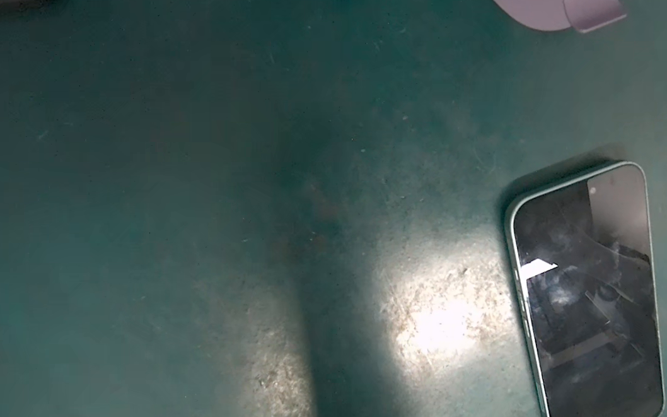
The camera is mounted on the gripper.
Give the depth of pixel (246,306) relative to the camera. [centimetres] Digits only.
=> 19.0
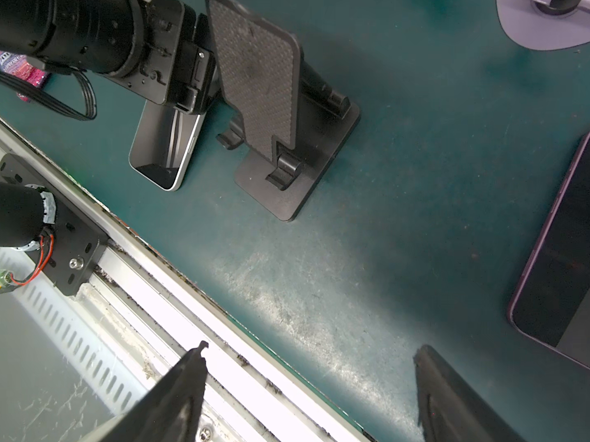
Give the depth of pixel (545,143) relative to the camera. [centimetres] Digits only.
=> 19.1
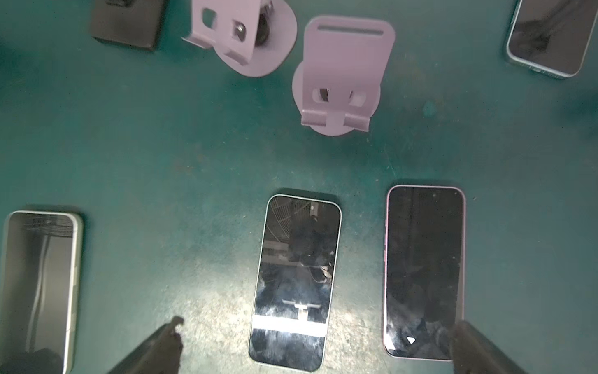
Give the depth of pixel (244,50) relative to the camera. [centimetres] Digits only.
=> 23.2
